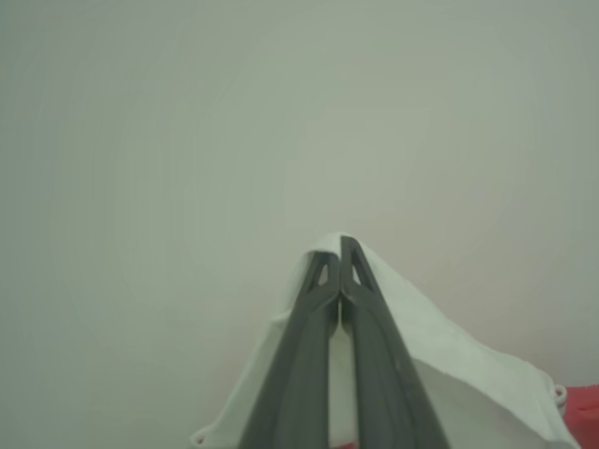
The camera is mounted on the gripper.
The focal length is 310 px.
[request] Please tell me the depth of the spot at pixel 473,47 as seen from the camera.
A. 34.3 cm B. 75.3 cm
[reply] A
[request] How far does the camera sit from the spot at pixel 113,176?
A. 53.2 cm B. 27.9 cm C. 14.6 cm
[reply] B
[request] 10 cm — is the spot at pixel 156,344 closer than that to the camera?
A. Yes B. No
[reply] B
